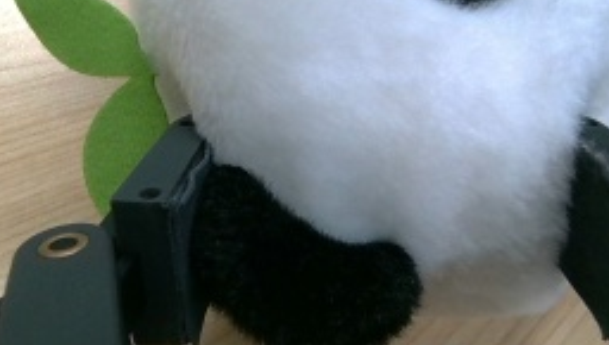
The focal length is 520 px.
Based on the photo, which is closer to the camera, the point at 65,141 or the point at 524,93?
the point at 524,93

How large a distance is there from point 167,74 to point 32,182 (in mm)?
66

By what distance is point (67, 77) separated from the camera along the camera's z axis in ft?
0.53

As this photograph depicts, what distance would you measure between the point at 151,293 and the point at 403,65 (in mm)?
54

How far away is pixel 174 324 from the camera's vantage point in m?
0.08

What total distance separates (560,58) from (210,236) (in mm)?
67

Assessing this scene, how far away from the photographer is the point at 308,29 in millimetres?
88

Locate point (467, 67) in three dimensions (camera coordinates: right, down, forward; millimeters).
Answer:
(28, -18, 86)

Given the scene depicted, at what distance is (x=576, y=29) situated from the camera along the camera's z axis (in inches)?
3.45

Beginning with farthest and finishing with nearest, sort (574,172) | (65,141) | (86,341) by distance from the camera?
(65,141)
(574,172)
(86,341)

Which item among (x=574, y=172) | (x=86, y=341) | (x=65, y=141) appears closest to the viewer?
(x=86, y=341)

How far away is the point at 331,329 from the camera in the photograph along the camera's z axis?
0.304 ft

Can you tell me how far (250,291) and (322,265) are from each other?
0.01 metres

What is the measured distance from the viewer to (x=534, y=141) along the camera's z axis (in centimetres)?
8.5

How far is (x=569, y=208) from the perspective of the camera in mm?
81

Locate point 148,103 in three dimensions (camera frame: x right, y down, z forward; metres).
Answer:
(-0.034, -0.015, 0.114)

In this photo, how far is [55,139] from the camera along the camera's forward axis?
14.8cm

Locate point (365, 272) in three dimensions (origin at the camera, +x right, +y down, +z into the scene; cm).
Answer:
(1.1, 1.8, 9.4)

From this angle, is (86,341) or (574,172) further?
(574,172)

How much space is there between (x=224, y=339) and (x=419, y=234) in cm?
5.9

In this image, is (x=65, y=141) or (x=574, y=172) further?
(x=65, y=141)

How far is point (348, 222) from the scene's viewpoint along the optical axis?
0.316 feet
